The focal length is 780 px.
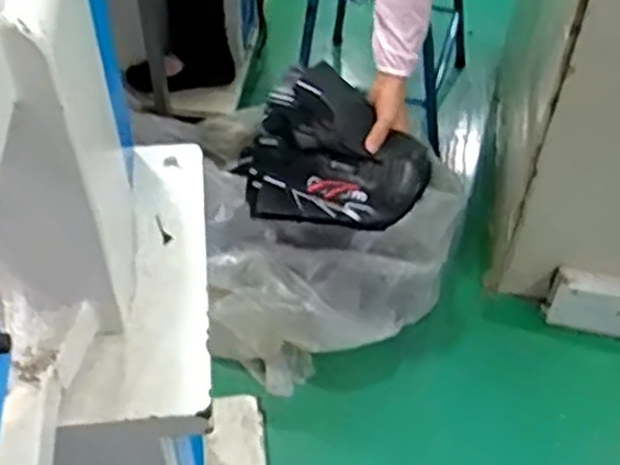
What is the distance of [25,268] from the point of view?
52.9 cm

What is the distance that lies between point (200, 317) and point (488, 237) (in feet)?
3.07

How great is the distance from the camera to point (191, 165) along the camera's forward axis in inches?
27.47

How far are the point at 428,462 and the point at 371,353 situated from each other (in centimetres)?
20.7

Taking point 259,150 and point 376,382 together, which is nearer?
point 376,382

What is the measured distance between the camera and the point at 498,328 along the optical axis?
1326 millimetres

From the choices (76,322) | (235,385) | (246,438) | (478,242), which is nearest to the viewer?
(76,322)

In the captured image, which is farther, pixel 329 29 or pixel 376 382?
pixel 329 29

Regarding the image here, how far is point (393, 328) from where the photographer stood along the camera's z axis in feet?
4.20

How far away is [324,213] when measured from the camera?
113.5 cm

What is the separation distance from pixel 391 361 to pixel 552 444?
28.6cm

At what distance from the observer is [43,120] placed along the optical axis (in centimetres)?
42.4

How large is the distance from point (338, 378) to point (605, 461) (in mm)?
436

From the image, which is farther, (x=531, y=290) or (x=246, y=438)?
(x=531, y=290)

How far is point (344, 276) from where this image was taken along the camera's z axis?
1.22m

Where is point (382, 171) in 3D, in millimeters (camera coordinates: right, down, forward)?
(106, -89, 1145)

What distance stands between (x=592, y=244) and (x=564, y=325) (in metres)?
0.14

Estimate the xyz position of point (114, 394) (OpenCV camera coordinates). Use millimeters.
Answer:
(-137, 113, 542)

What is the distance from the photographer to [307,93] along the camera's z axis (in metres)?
1.15

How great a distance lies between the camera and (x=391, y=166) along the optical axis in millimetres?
1141

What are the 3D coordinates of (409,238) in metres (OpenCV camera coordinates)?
(0.166, 0.010, 1.296)

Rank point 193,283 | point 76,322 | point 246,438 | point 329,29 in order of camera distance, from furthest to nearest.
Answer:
point 329,29
point 246,438
point 193,283
point 76,322

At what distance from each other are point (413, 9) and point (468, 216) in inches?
20.95
